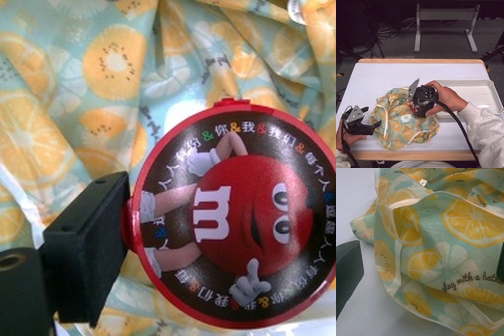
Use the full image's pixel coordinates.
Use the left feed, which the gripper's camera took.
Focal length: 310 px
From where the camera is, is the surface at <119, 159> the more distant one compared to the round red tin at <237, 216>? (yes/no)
yes

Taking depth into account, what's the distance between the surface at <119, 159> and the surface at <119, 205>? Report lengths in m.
0.123m

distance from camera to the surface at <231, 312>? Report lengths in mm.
84mm

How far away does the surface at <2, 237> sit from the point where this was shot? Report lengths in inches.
6.8in

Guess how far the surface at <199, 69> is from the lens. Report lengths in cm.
21.3cm

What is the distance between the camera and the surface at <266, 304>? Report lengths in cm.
8.3cm

